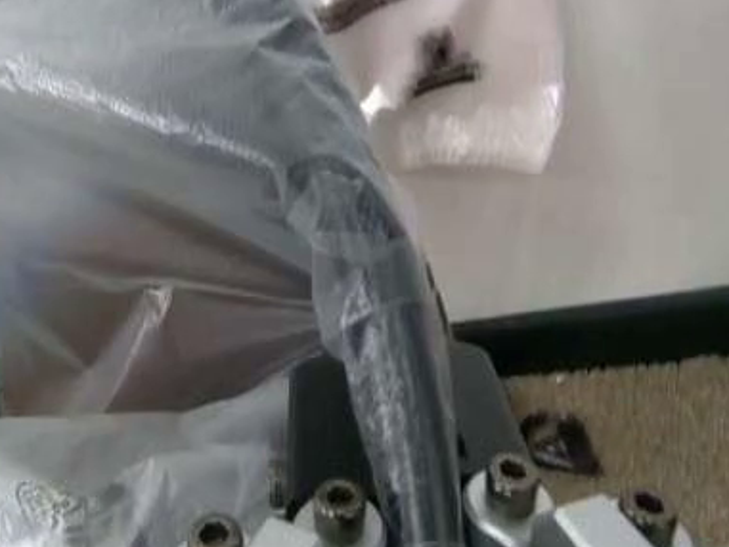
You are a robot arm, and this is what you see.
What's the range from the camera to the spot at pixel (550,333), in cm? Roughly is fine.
51

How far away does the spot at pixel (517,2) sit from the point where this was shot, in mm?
340

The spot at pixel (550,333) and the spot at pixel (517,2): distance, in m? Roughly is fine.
0.23

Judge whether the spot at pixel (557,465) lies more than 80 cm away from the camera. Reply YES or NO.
NO

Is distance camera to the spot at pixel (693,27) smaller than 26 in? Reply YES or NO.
YES

